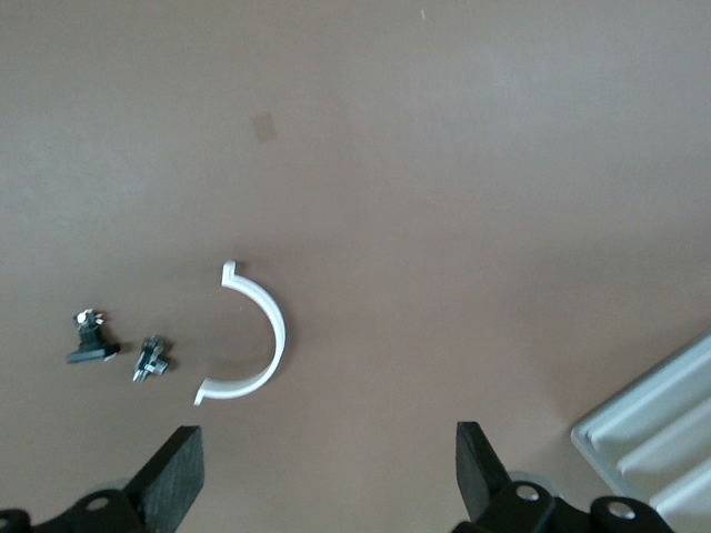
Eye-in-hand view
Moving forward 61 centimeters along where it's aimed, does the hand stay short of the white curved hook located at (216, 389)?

No

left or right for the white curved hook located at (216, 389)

Left

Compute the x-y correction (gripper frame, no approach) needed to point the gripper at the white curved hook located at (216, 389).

Left by 17.7 centimeters, down by 12.6 centimeters

